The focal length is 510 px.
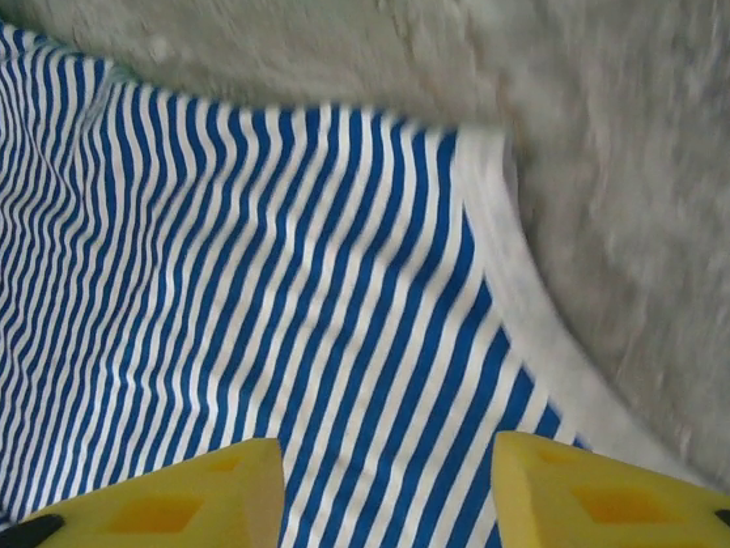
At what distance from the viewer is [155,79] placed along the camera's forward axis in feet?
0.69

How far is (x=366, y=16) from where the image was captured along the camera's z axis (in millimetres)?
158

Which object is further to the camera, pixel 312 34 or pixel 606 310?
pixel 312 34

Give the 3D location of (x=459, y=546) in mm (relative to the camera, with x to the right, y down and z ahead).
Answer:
(26, 76, 141)

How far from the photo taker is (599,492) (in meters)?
0.07

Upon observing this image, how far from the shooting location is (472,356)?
0.14 meters

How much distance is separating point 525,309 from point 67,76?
8.81 inches

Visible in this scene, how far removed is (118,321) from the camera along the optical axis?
0.22 m

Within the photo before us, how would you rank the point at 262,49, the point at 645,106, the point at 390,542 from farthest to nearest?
the point at 262,49 → the point at 390,542 → the point at 645,106

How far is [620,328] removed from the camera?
12.1 cm

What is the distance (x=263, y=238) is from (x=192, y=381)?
2.49 inches

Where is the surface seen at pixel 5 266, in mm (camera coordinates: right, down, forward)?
(-189, -4, 273)

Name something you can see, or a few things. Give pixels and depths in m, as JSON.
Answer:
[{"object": "white-trimmed armhole", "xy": [525, 305], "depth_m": 0.131}]

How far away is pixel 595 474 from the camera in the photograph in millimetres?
73

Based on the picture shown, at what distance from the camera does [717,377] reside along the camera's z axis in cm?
11.0

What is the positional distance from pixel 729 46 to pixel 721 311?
2.33 inches

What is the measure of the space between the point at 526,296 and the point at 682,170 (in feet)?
0.15

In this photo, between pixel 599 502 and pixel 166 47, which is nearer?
pixel 599 502
